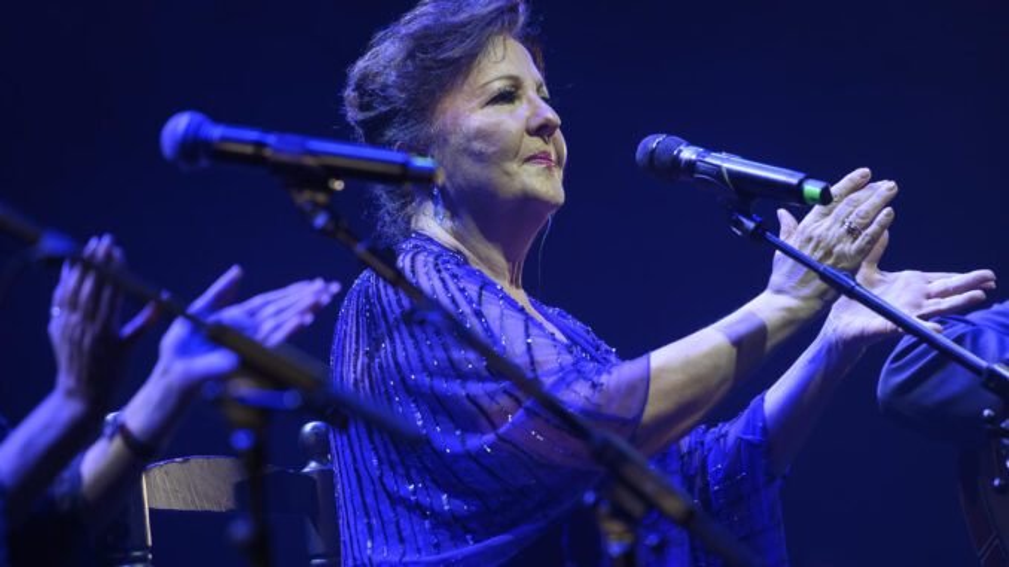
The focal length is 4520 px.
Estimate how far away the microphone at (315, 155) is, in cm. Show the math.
Edge pixels: (160, 138), (435, 162)
True span parallel to the image plane ≈ 25.2 cm
Apparent span = √((435 - 160)² + (162 - 138)²) = 276 px
Depth = focal length · true span / apparent span = 4520 · 25.2 / 276 = 412.7 cm
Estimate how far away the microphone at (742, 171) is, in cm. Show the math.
Edge pixels: (636, 147), (829, 203)
True span parallel to the image plane ≈ 19.9 cm
Apparent span = √((829 - 636)² + (203 - 147)²) = 201 px
Depth = focal length · true span / apparent span = 4520 · 19.9 / 201 = 447.5 cm
